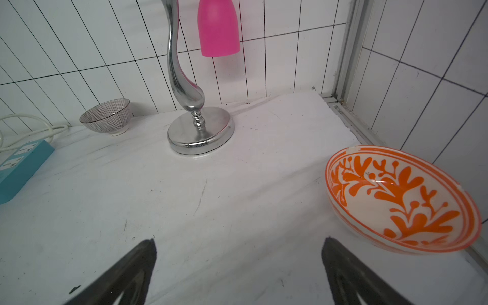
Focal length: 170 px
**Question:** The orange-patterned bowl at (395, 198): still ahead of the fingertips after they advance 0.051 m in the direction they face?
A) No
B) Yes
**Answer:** B)

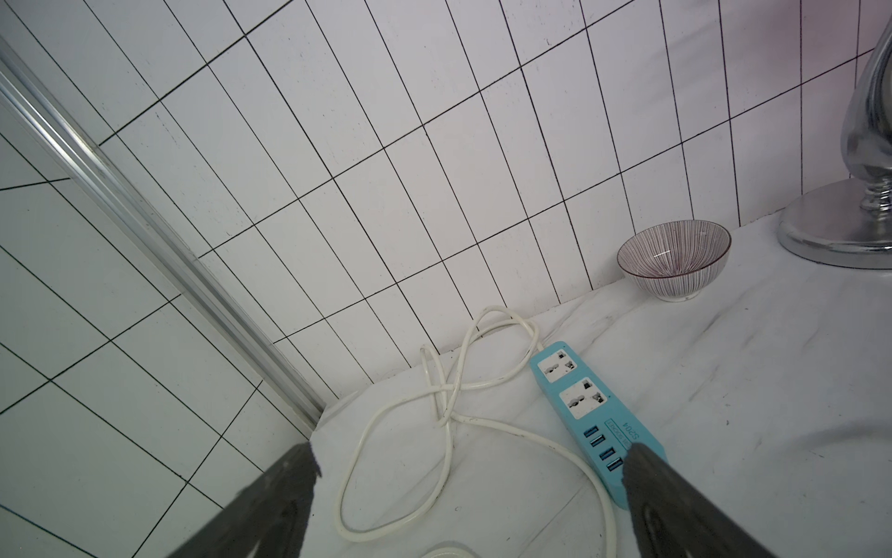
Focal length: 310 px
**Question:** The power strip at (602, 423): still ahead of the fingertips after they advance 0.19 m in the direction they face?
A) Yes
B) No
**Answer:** B)

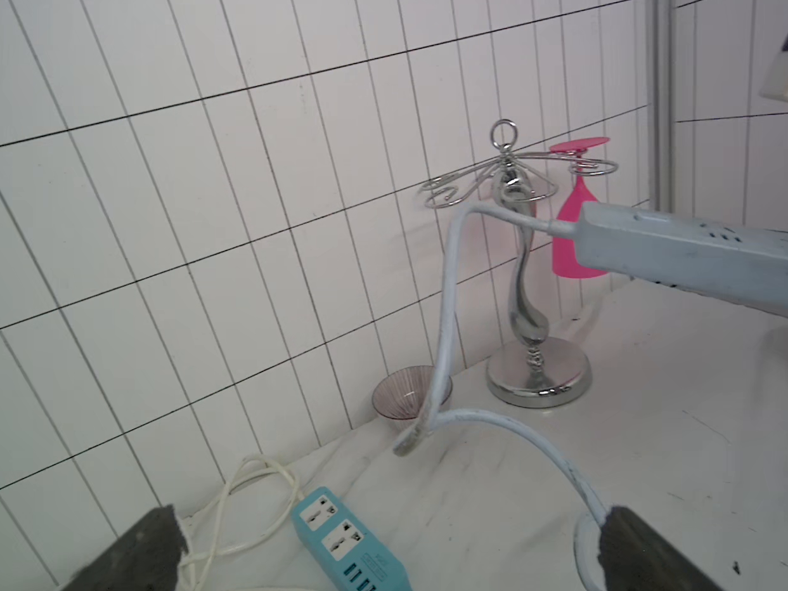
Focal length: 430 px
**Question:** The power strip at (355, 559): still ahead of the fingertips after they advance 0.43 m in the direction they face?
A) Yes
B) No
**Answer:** B)

